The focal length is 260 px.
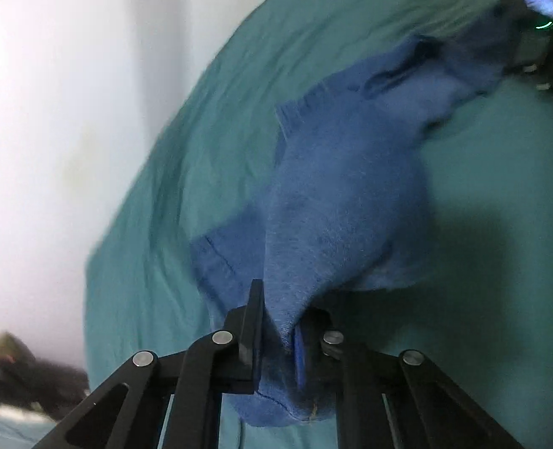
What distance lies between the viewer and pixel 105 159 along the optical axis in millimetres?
819

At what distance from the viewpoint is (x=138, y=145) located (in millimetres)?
871

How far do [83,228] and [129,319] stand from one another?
634mm

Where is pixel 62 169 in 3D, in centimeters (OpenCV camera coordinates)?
(-83.1, -20.5, 73.3)

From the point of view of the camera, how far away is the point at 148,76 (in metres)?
0.760

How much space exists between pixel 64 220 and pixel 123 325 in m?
0.643

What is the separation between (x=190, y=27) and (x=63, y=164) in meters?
0.718

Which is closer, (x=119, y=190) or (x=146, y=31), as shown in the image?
(x=146, y=31)

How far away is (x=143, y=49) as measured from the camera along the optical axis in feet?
2.281

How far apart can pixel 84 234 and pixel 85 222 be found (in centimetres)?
6.6

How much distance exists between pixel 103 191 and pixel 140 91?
0.422m

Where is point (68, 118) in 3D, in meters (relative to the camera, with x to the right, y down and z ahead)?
(-0.764, -0.379, 0.664)

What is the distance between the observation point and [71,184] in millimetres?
778

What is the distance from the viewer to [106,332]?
0.590m

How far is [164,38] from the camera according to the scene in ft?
2.334

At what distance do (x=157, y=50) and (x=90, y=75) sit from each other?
0.270 m

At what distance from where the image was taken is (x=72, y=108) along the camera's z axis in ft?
2.151

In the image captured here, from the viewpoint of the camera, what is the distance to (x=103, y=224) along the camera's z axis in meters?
0.934

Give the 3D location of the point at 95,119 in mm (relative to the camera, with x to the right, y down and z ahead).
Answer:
(-669, -381, 730)
